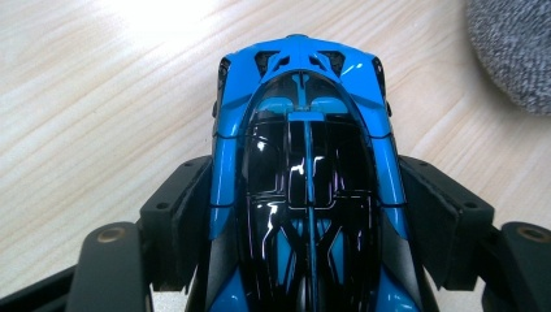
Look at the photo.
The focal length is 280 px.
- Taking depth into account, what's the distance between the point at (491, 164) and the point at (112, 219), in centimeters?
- Roughly 18.0 cm.
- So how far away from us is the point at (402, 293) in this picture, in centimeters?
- About 6.9 cm.
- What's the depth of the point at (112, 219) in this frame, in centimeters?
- The depth is 12.5 cm.
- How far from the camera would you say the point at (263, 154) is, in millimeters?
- 85 mm from the camera.
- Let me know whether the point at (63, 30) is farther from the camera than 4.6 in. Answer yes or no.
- yes
